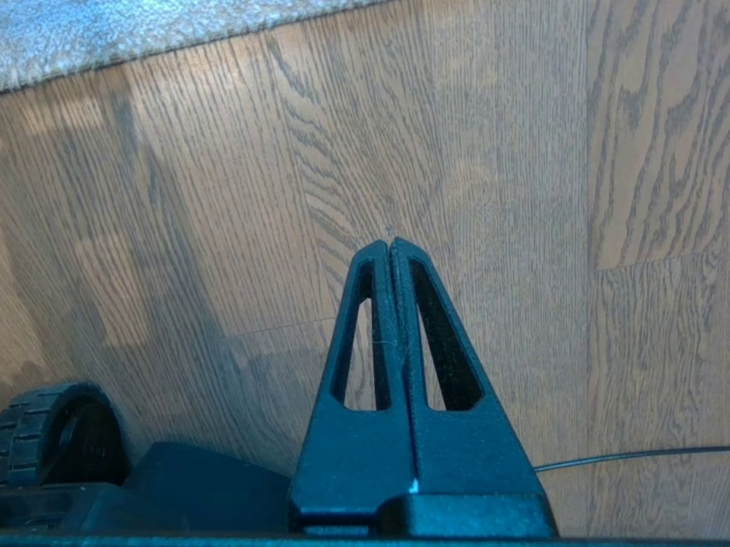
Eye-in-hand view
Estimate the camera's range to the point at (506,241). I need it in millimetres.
Roughly 459 millimetres.
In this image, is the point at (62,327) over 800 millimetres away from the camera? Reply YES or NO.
NO.
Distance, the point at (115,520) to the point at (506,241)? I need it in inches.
Roughly 15.5 inches.
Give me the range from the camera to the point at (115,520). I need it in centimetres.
Roughly 34.6 centimetres.
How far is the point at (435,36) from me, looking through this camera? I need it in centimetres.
Roughly 38.9 centimetres.
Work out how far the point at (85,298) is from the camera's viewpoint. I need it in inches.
Roughly 19.0 inches.
